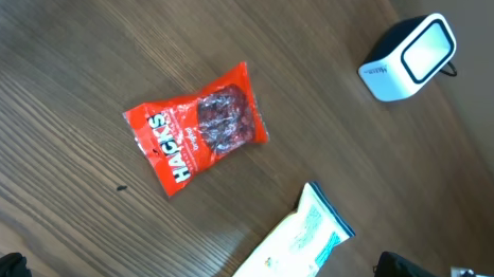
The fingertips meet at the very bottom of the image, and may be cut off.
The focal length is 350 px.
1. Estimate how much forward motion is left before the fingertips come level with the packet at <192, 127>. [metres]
0.309 metres
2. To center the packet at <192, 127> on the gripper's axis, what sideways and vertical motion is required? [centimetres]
1.4 centimetres to the left; 8.4 centimetres down
